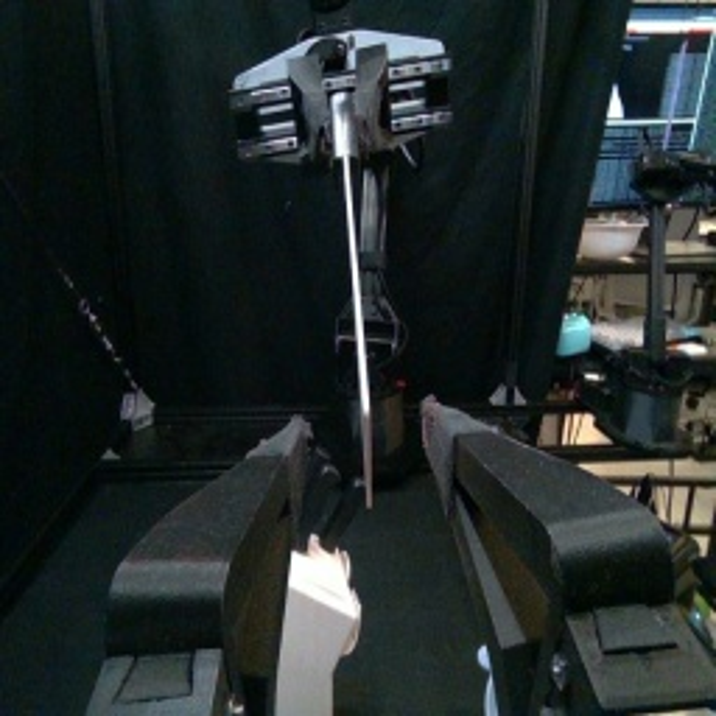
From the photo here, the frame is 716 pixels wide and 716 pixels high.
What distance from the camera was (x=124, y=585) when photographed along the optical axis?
7.0 centimetres

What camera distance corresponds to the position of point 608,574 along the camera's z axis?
0.234ft

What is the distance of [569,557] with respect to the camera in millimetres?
72

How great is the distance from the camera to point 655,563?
7.2cm

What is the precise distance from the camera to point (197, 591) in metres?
0.070

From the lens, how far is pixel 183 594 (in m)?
0.070

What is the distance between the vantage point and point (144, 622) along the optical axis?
69 millimetres

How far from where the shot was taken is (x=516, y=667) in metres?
0.099

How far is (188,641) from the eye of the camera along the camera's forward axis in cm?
6.9

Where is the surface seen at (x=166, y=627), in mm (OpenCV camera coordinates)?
(-31, 32, 69)
